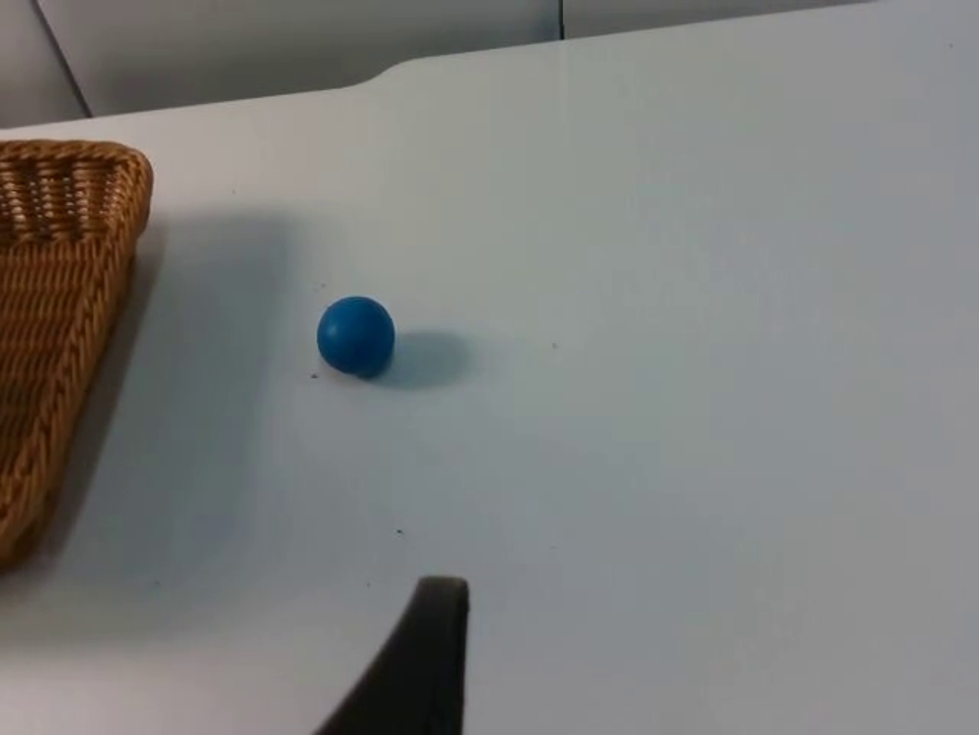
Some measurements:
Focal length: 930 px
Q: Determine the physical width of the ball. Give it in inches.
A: About 1.6 inches
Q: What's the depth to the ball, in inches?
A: About 18.3 inches
